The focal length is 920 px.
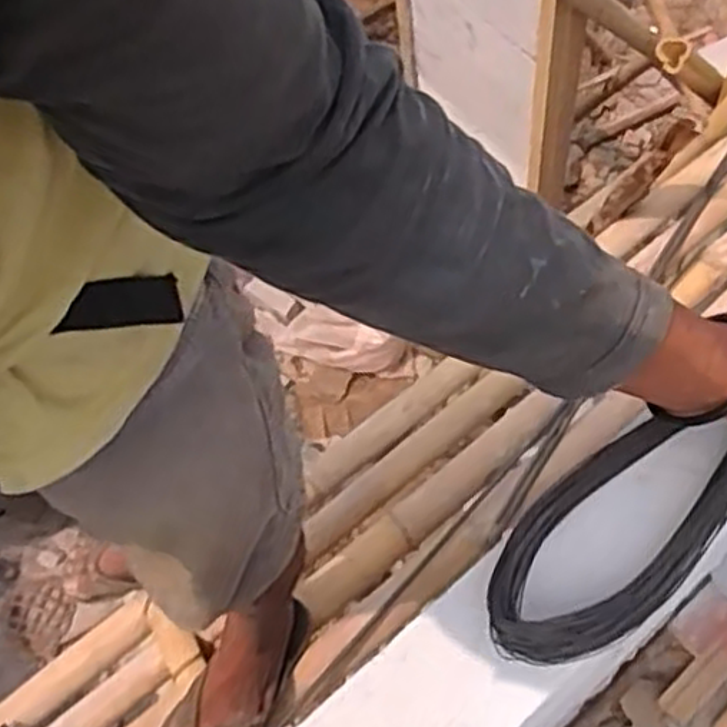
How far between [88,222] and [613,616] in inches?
12.17

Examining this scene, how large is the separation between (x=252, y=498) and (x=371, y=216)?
38.3cm

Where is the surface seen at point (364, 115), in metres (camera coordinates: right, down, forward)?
(0.001, -0.087, 0.321)

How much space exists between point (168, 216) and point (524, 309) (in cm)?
14.4

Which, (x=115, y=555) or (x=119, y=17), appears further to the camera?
(x=115, y=555)

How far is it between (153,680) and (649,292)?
1.018 meters

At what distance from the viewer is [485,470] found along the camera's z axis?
4.346 ft

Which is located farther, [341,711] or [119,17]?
[341,711]

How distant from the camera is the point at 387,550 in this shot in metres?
1.298

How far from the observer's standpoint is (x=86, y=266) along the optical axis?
1.411 ft

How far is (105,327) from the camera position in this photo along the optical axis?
452mm

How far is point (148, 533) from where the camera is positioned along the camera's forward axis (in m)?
0.628

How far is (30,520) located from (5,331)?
462 mm

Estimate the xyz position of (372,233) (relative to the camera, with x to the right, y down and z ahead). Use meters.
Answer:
(0.004, -0.048, 0.344)

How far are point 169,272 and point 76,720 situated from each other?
938mm

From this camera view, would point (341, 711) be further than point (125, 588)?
No

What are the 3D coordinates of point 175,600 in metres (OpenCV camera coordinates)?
(-0.135, 0.175, 0.727)

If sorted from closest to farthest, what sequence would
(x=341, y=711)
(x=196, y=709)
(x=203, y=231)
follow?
(x=203, y=231), (x=341, y=711), (x=196, y=709)

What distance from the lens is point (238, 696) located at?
3.722 ft

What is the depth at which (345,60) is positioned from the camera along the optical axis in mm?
316

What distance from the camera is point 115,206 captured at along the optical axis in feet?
1.364

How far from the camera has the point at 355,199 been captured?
1.100 feet

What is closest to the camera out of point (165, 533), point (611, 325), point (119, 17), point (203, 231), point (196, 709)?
point (119, 17)
